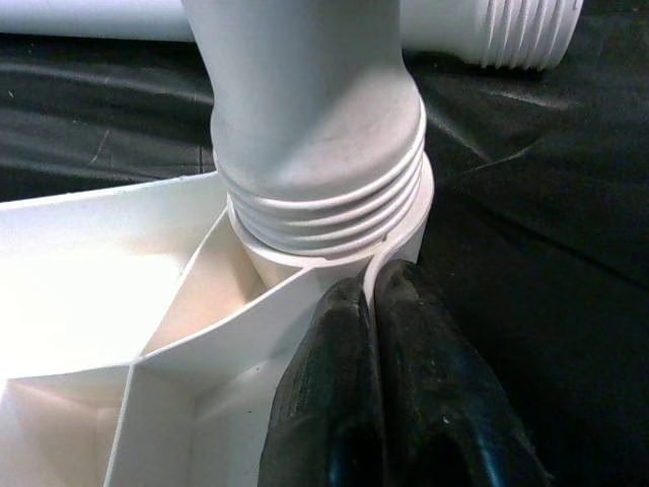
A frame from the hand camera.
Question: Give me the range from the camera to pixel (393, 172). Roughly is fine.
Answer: 8 centimetres

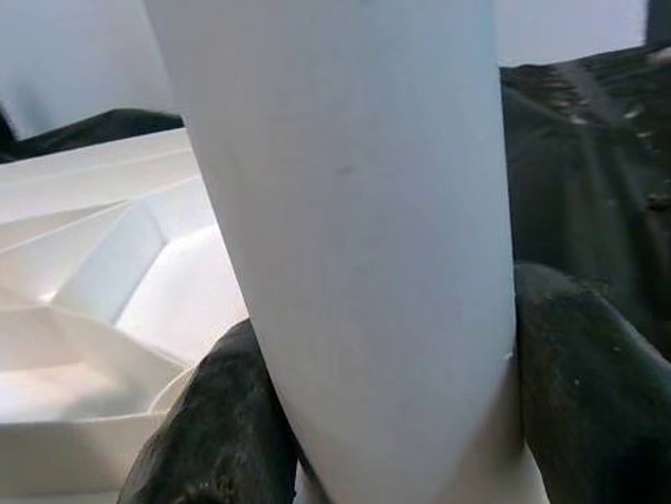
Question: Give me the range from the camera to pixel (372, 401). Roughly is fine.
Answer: 7 centimetres

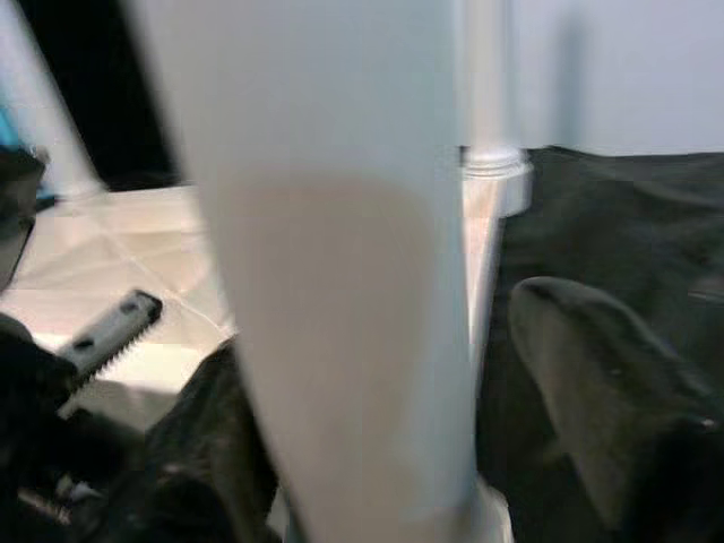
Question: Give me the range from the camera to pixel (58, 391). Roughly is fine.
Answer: 12 centimetres

